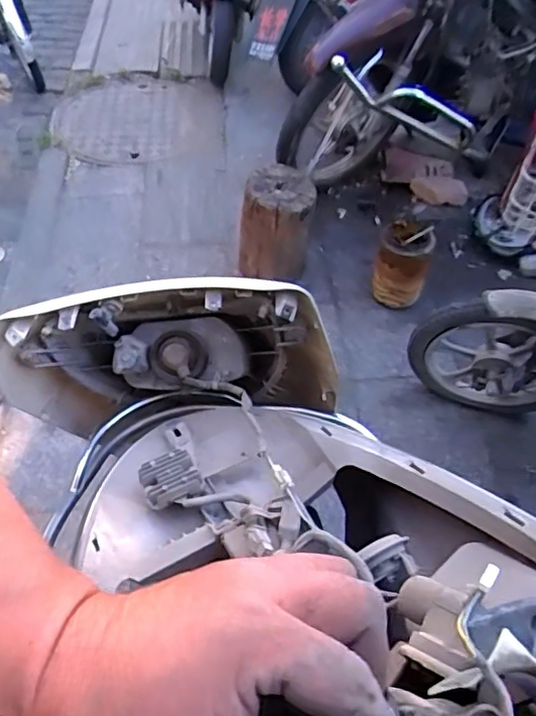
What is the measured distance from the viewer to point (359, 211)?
2.07 metres

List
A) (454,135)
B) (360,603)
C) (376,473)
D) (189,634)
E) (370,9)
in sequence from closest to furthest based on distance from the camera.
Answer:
(189,634) < (360,603) < (376,473) < (370,9) < (454,135)

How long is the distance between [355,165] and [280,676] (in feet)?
6.90

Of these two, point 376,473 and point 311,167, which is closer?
point 376,473

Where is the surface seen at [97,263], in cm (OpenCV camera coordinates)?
(-54.9, -30.3, 184.3)

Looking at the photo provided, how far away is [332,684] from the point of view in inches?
8.03

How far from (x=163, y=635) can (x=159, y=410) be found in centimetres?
71.7

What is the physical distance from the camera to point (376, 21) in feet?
5.82

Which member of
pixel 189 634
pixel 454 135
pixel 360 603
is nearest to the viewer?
pixel 189 634

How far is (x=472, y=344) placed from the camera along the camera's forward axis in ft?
4.60

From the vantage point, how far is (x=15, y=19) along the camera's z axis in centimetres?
220.4

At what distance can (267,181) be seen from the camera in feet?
5.30

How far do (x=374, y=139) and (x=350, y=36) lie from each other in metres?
0.35

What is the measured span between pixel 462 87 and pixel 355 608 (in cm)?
206.3

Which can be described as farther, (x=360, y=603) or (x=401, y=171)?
(x=401, y=171)

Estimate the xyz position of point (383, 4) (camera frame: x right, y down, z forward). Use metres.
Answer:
(0.349, -1.069, 1.736)

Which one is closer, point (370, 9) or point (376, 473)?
point (376, 473)

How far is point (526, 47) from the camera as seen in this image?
1.78 metres

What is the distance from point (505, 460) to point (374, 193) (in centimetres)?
110.5

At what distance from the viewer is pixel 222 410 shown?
0.82 metres

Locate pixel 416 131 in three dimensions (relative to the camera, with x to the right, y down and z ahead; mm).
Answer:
(546, -831, 2107)

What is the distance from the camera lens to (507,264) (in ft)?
6.33

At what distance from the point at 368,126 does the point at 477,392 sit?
100.8cm
